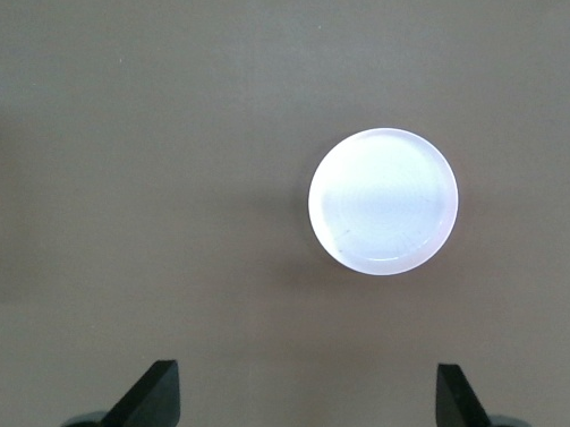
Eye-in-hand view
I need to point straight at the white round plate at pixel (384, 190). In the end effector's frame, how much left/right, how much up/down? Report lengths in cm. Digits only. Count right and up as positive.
[7.0, 4.4]
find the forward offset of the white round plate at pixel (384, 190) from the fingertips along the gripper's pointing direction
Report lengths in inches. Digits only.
15.7
